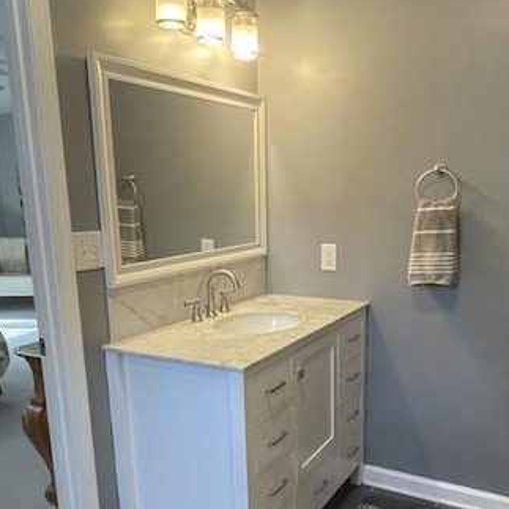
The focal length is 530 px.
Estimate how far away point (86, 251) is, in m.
1.701
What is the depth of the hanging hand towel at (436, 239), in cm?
209.2
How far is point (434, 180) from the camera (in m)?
2.109
